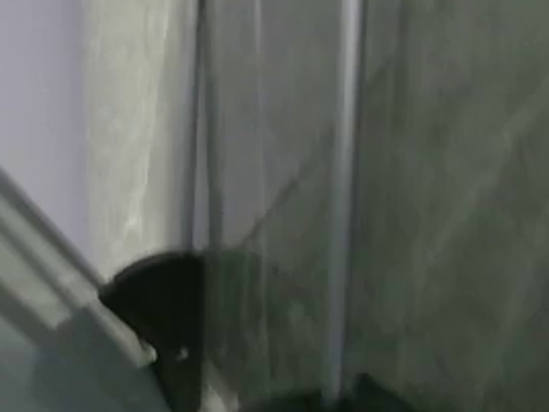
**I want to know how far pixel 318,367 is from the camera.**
About 196 millimeters.

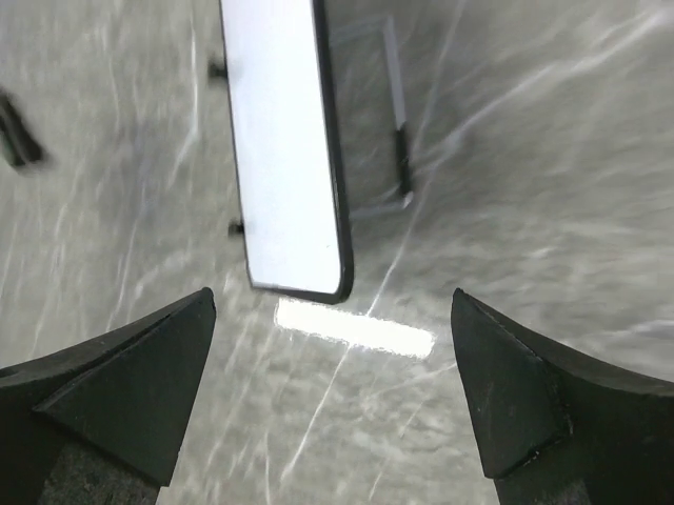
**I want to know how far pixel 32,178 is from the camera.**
About 557 millimeters.

